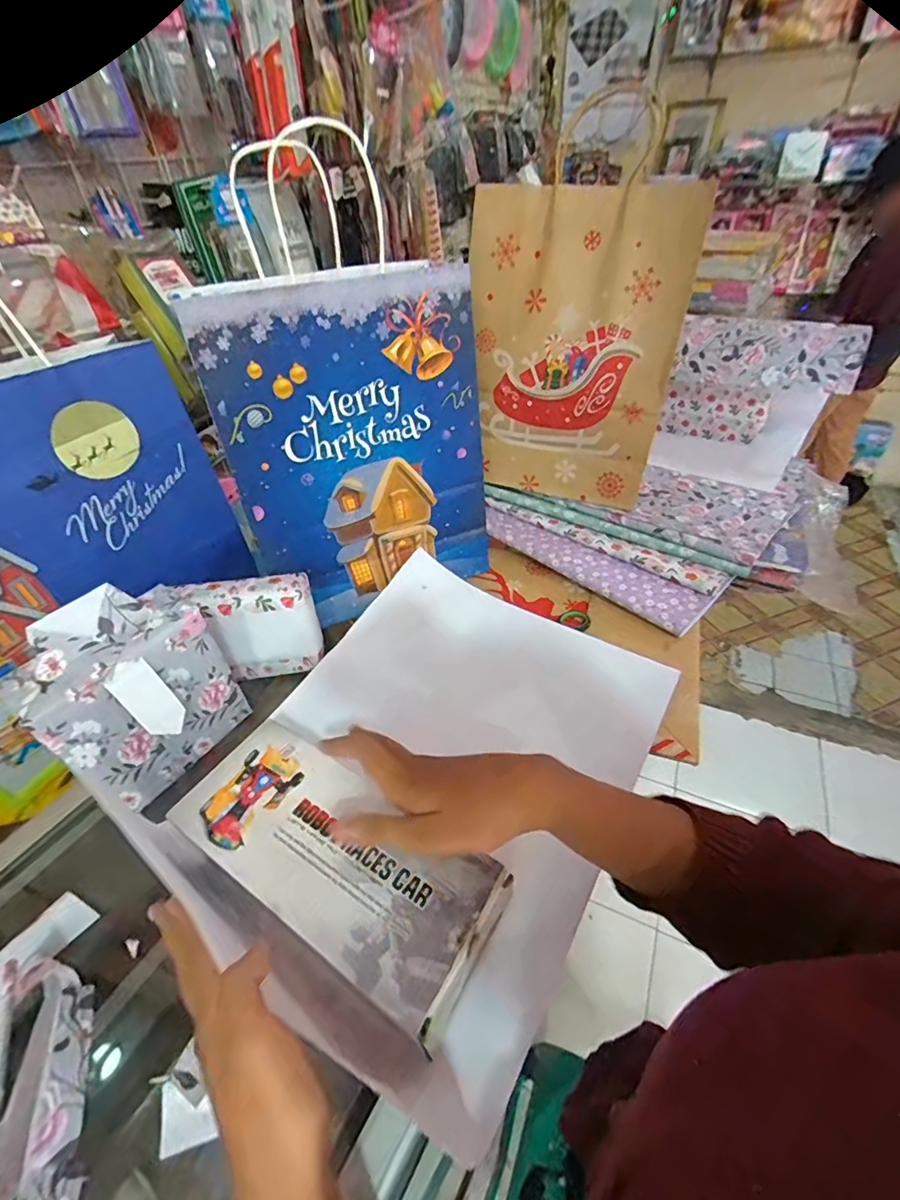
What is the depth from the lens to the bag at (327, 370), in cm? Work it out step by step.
Opposite edges: (313, 115), (459, 576)
Actual size across the view ≈ 51.8 cm
Size in pixels = √((459 − 313)² + (576 − 115)²) = 484 px
Focal length ≈ 500 px
Depth = focal length × actual size / size in pixels = 500 × 51.8 / 484 = 53.5 cm
